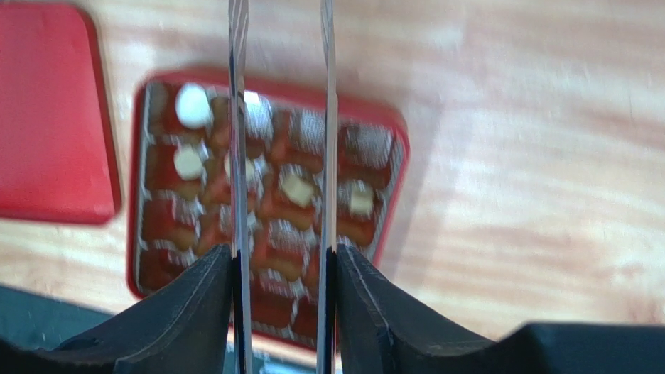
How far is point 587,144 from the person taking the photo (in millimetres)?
327

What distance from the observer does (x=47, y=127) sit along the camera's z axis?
1.217 ft

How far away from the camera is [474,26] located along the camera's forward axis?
12.26 inches

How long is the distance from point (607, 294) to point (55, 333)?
508 millimetres

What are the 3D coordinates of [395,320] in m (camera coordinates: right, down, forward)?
(0.011, 0.024, 0.085)

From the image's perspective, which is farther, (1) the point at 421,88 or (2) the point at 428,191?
(2) the point at 428,191

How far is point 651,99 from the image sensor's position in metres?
0.314

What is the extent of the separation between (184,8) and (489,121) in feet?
0.759

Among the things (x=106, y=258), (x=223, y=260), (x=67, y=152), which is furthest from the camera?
(x=106, y=258)

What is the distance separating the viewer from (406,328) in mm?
80

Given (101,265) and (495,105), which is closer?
(495,105)

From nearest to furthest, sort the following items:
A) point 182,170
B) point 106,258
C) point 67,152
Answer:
point 182,170 → point 67,152 → point 106,258

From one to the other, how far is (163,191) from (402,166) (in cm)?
17.6

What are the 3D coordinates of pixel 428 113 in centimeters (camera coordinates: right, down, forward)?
(6.6, -5.2, 33.3)

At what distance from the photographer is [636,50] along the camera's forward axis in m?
0.306

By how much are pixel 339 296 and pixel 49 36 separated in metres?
0.353

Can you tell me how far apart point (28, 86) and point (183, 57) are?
146mm

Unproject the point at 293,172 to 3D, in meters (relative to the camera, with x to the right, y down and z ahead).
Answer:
(-0.028, -0.010, 0.326)

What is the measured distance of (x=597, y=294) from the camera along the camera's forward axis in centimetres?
36.1

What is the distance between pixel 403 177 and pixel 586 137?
0.122m

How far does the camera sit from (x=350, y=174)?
1.084 feet

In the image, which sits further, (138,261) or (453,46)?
(138,261)

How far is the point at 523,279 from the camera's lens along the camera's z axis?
365 millimetres
